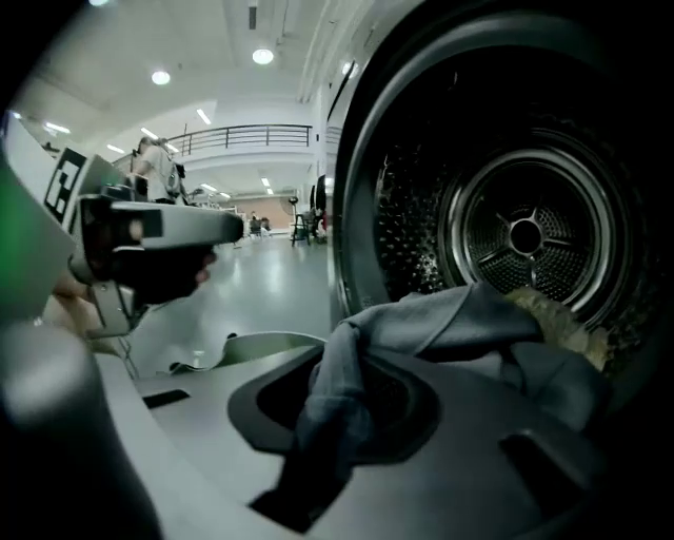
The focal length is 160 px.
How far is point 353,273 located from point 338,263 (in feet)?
0.165

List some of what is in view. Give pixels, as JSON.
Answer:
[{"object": "grey garment", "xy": [463, 316]}]

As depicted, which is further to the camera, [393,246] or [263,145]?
[263,145]

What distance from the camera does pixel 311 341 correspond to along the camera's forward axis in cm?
27.4

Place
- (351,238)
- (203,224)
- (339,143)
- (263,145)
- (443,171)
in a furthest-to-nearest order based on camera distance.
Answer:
(263,145)
(443,171)
(351,238)
(339,143)
(203,224)

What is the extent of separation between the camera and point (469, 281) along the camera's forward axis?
45.7 cm

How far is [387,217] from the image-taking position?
1.445 ft

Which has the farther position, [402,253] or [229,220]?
[402,253]

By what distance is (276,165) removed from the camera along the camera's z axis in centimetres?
424.6

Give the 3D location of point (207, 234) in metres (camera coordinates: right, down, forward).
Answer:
(-0.089, -0.023, 0.091)

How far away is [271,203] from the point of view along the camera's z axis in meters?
5.613

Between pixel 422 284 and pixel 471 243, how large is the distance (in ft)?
0.751

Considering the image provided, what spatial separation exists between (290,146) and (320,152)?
1.272 m

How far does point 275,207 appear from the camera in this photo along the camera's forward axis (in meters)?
5.663

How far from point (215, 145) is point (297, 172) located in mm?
2768

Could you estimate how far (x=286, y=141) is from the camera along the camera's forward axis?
158.73 inches

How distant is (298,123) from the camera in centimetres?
389.3

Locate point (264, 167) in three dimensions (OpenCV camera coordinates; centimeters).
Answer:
(-223.6, -316.2, 425.7)
